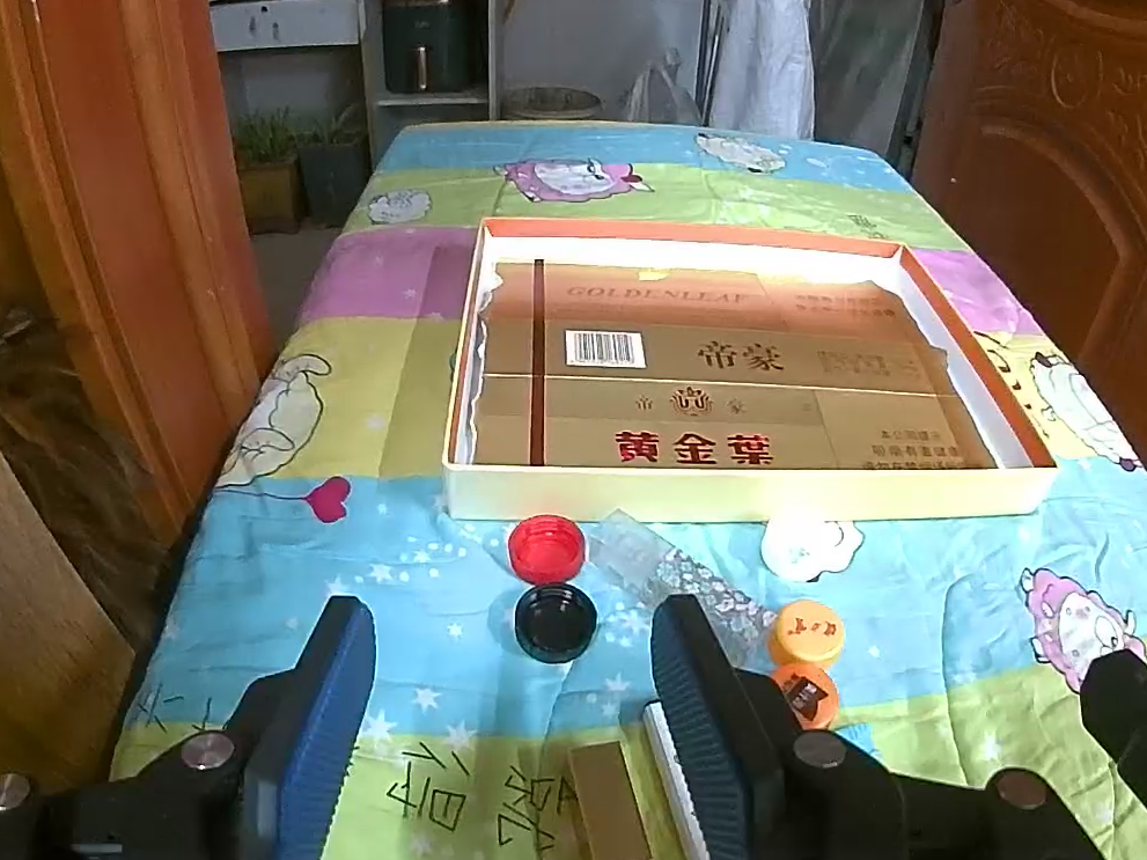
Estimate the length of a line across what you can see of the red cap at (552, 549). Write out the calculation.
Actual size ≈ 3.2 cm
Opposite edges: (507, 549), (586, 549)
Size in the image = 586 − 507 = 79 px
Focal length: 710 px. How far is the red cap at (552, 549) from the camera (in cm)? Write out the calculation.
Depth = focal length × actual size ÷ size in the image = 710 × 3.2 ÷ 79 = 28.8 cm
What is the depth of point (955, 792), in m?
0.067
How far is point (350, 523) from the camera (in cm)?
30.0
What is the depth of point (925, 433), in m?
0.340
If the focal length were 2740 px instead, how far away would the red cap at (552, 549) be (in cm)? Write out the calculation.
Depth = focal length × actual size ÷ size in the image = 2740 × 3.2 ÷ 79 = 111.0 cm
